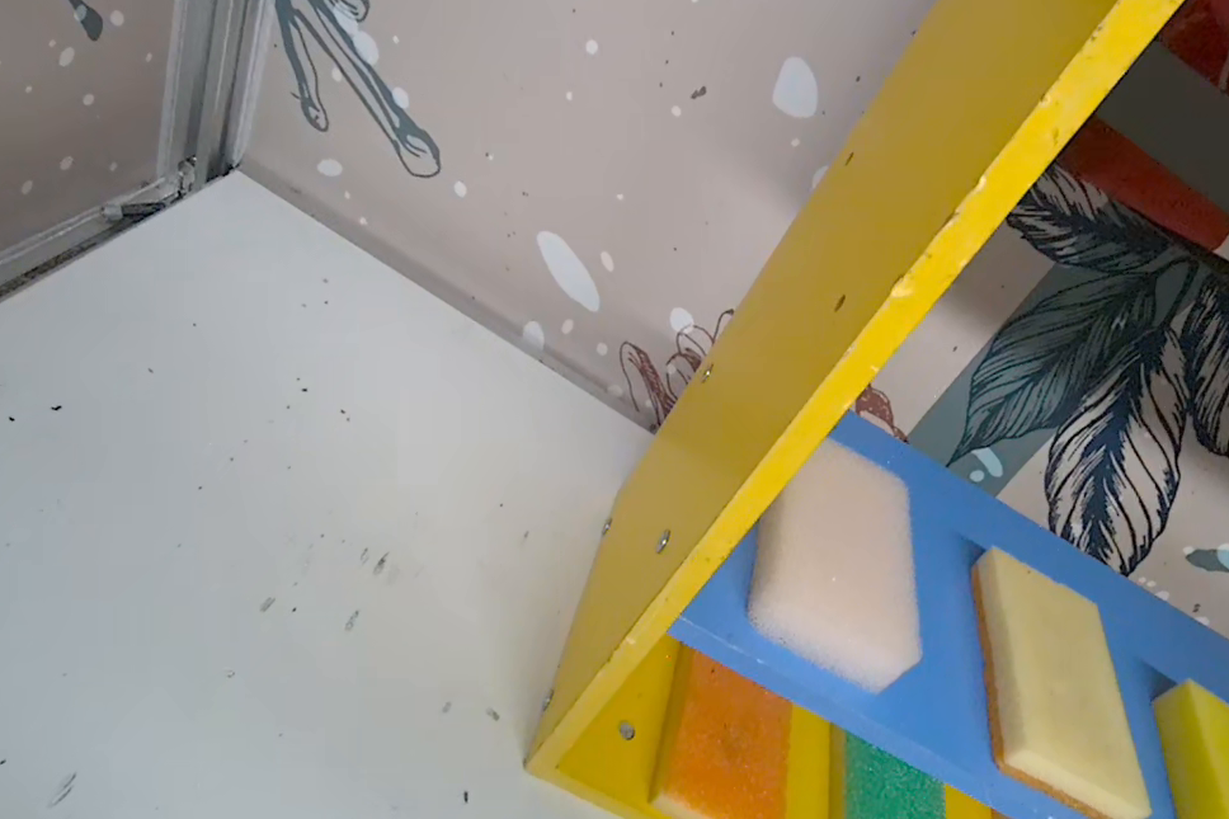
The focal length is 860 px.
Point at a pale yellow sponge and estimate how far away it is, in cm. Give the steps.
Location: (1058, 719)
Edge pixels: (1013, 558), (1082, 810)
Span in pixels = √((1082 − 1013)² + (810 − 558)²) = 261 px
Real span ≈ 11.9 cm
Depth = focal length × real span ÷ span in pixels = 860 × 11.9 ÷ 261 = 39.2 cm
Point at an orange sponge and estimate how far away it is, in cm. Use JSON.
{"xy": [728, 724], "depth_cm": 46.6}
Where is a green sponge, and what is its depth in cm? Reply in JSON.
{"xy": [889, 804], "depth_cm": 48.6}
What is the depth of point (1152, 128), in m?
0.35
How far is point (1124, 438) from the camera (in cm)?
62.0
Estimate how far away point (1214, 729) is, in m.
0.43
